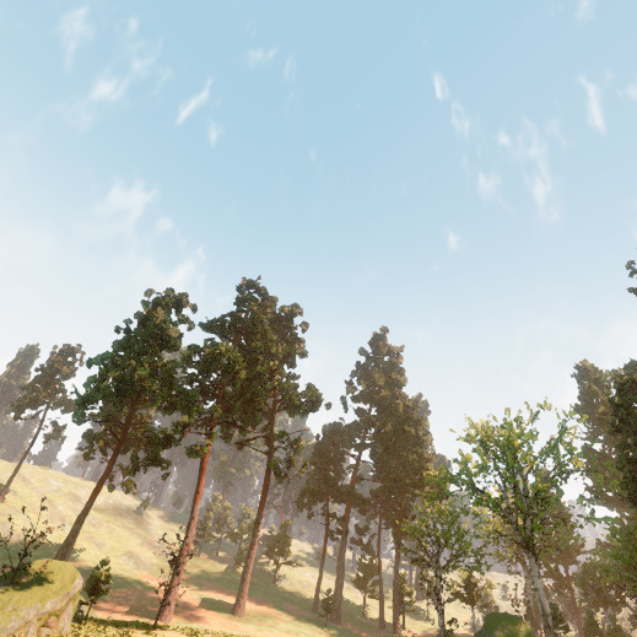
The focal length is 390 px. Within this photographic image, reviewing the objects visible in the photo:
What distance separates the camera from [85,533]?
5787 cm

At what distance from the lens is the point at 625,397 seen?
38.9 metres

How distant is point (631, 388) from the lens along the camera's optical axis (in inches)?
1549

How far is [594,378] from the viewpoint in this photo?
6777 cm

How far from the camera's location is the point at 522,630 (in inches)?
1310

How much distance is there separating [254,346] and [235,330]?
2984mm

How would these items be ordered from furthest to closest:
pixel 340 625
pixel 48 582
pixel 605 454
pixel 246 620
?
pixel 605 454
pixel 340 625
pixel 246 620
pixel 48 582

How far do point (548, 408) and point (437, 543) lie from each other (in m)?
20.3

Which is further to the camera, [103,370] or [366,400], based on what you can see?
[366,400]

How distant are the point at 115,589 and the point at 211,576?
18427mm

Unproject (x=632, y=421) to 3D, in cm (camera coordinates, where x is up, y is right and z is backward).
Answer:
(-993, 2991, -3733)

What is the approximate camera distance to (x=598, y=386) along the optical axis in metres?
67.5

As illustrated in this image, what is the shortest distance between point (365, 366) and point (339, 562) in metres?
28.4

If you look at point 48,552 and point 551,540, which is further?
point 551,540

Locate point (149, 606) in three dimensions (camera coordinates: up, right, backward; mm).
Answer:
(-26749, -15661, -36180)

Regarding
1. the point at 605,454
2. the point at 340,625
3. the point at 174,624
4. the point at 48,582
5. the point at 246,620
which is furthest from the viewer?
the point at 605,454

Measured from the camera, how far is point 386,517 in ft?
195

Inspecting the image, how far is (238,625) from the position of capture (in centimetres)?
3616

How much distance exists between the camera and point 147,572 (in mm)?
51190

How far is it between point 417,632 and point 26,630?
1843 inches

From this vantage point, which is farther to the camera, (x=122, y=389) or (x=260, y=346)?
(x=260, y=346)

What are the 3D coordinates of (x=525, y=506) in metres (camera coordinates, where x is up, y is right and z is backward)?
(-19.54, 21.44, -40.51)

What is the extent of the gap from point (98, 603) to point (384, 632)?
109ft
